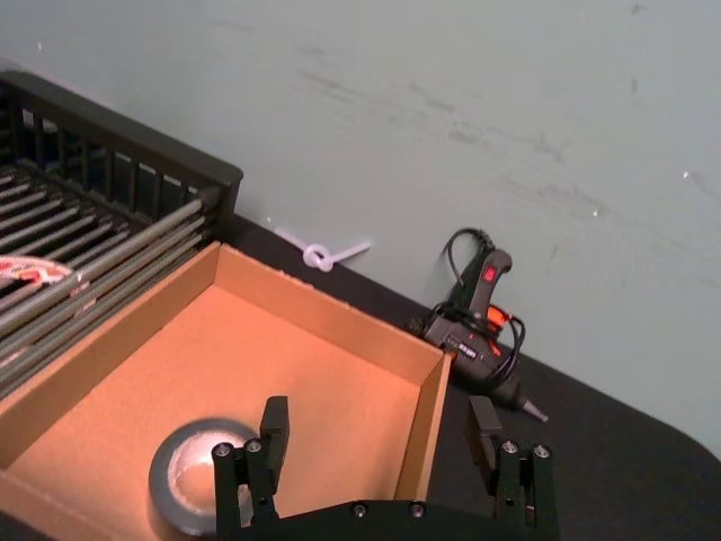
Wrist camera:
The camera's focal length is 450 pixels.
**Question:** Would you say pixel 554,442 lies more than 90 centimeters from where the camera is? (yes/no)
**Answer:** No.

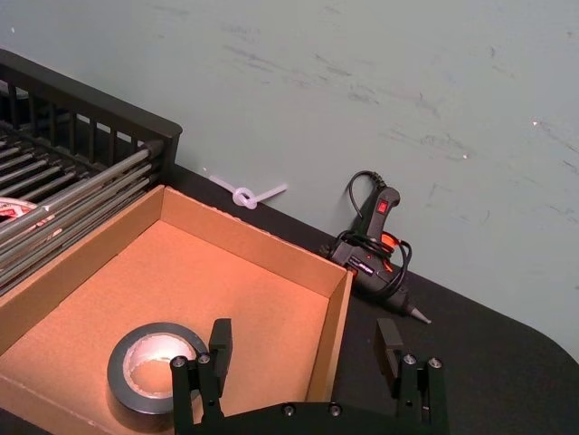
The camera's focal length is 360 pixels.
**Question:** Would you say the roll at 158,366 lies more than 60 centimeters from where the camera is? (yes/no)
**Answer:** No.

